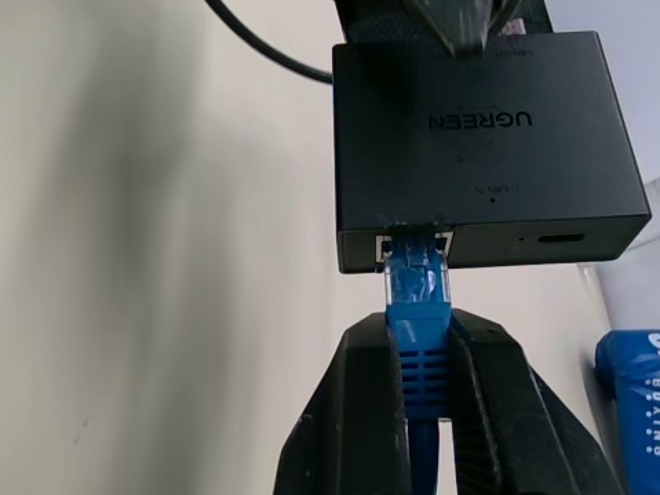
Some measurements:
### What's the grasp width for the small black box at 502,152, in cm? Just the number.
6.3

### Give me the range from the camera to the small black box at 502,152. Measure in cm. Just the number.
11.5

